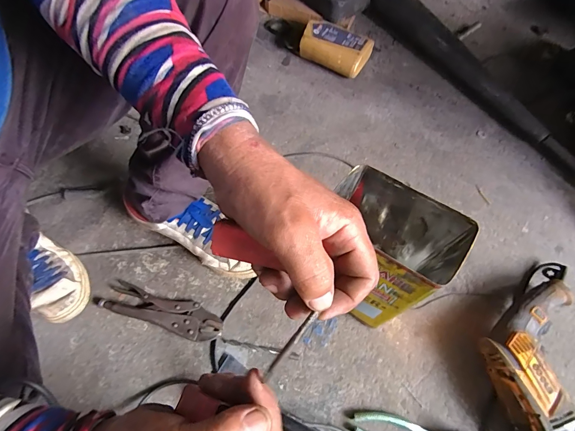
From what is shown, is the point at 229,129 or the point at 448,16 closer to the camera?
the point at 229,129

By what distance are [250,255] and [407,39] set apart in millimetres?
981

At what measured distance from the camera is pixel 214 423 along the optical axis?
0.189 m

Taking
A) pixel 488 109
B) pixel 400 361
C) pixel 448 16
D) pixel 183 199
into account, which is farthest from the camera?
pixel 448 16

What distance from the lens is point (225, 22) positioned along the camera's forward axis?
1.003 ft

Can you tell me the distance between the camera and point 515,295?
0.634 m

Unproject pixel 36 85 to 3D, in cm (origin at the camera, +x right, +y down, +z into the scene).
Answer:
(-25.9, -13.4, 34.1)

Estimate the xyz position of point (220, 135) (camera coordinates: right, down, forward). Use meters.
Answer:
(-0.042, -0.050, 0.207)

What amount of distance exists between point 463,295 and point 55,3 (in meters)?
0.702

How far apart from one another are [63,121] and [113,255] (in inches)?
12.73

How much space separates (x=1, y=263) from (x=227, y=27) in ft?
1.111

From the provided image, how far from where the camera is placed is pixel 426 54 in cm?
93.2

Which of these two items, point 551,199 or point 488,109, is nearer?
point 551,199

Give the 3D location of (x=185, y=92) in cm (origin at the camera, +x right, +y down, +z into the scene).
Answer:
(-6.6, -8.0, 21.5)

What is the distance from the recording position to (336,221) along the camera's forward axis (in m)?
0.209

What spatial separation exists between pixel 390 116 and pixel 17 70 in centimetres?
74.0

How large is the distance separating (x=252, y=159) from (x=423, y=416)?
0.549 meters

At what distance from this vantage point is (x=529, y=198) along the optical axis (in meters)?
0.735

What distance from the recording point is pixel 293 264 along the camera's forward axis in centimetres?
18.2

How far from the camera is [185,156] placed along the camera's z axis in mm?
224

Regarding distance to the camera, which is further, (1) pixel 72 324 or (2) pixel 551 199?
(2) pixel 551 199

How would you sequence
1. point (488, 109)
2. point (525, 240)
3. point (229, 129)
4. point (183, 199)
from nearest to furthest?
point (229, 129) → point (183, 199) → point (525, 240) → point (488, 109)

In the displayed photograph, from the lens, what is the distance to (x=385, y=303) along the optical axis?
1.549 feet
